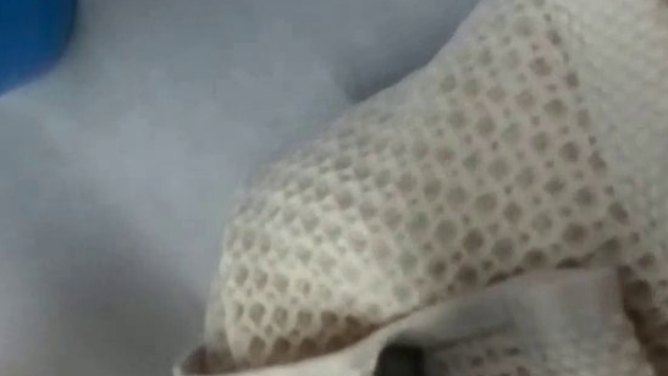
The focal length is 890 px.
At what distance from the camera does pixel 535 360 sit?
5.42 inches

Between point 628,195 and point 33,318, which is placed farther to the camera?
point 33,318

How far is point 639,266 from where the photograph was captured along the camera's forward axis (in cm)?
13.3

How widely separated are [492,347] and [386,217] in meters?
0.03

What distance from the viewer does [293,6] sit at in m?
0.20

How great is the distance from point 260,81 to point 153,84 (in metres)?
0.03

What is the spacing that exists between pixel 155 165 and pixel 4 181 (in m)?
0.05

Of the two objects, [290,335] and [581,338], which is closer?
[581,338]

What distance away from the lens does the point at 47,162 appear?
0.24 metres

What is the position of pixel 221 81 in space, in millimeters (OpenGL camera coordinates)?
(-25, 24, -218)

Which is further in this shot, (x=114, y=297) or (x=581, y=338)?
(x=114, y=297)

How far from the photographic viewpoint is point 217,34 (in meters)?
0.21

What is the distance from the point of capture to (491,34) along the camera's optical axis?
0.15 m

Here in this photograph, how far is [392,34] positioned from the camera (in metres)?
0.20

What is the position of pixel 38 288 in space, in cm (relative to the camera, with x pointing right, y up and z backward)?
(-7.9, -2.8, -26.1)

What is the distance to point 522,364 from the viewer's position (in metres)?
0.14

